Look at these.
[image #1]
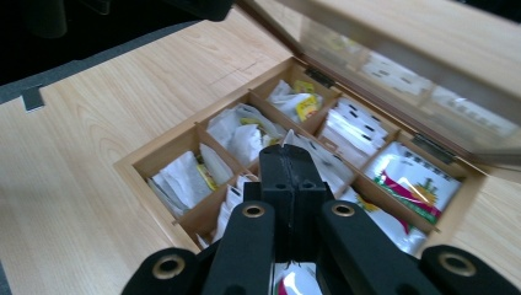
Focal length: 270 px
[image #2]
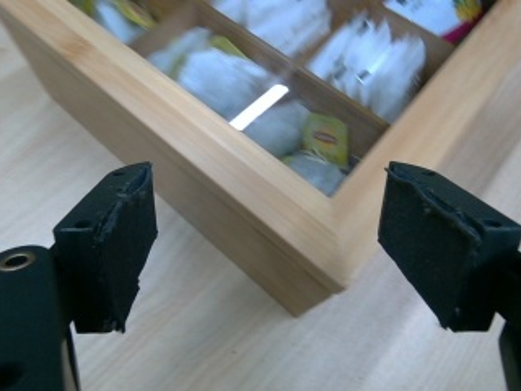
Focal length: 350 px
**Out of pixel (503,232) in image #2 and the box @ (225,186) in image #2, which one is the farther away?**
the box @ (225,186) in image #2

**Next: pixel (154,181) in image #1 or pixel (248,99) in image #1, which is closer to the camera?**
pixel (154,181) in image #1

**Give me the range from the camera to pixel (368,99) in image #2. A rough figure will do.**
18 cm

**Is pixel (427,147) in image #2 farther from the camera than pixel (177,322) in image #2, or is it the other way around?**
pixel (177,322) in image #2

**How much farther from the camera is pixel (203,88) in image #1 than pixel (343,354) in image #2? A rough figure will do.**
20 cm

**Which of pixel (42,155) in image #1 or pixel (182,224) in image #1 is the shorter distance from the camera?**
pixel (182,224) in image #1

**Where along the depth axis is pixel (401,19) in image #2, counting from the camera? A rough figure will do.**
20 cm

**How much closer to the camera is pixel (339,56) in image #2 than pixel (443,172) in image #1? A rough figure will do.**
5 cm

